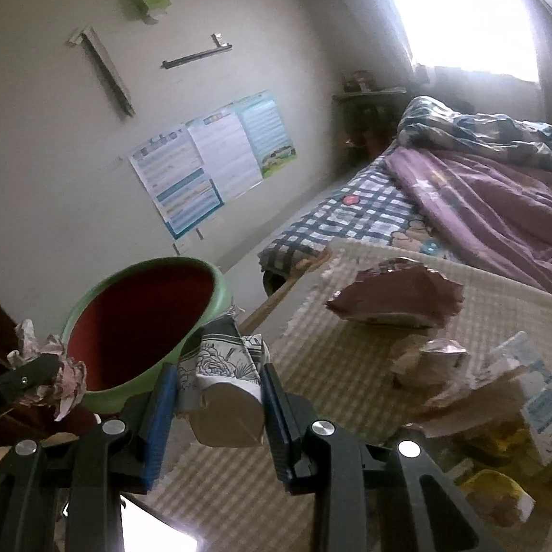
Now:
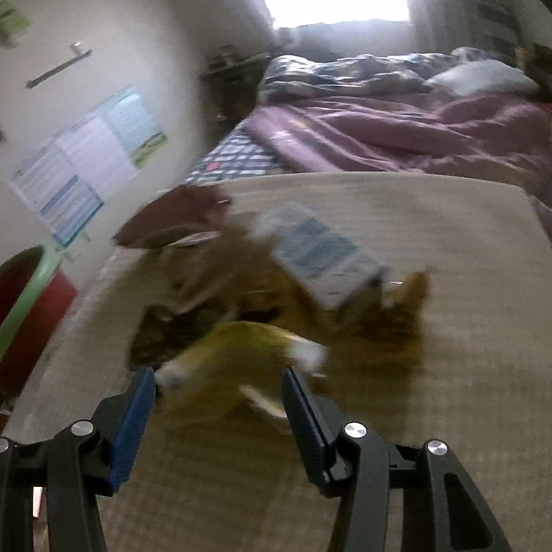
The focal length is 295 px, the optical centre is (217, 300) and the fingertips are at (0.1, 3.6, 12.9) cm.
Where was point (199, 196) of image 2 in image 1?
[438, 288]
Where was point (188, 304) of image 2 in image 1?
[435, 428]
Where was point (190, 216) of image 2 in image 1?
[421, 307]
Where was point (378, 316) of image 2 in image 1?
out of view
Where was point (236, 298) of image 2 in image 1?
[476, 433]
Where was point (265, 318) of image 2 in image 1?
[498, 463]
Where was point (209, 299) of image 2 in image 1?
[460, 432]
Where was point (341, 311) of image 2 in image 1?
[548, 467]
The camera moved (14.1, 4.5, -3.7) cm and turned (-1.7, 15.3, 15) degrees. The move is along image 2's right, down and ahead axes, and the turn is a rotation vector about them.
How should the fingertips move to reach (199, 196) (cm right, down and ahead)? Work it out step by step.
Same point in image 1: (438, 288)
Lens distortion: too large to triangulate
Depth ~ 28.2 cm
Right of the camera ~ -1.8 cm
Down from the camera ~ -10.4 cm
Offset = (right, down, depth) - fingertips = (-1.8, -10.4, 28.2) - (0.1, 3.6, 12.9) = (-1.9, -14.0, 15.3) cm
Between the fingers? no
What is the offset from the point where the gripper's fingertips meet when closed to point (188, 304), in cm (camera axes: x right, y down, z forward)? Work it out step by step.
Same point in image 1: (435, 428)
Lens distortion: too large to triangulate
Depth ~ 21.8 cm
Right of the camera = (x - centre x) * depth / focal length = (188 - 217) * 21.8 / 295 = -2.1 cm
Down from the camera = (y - centre y) * depth / focal length = (304 - 300) * 21.8 / 295 = 0.3 cm
Offset = (right, down, depth) - fingertips = (-2.1, 0.3, 21.8) - (0.1, 3.6, 12.9) = (-2.2, -3.3, 8.9) cm
Between the fingers? no
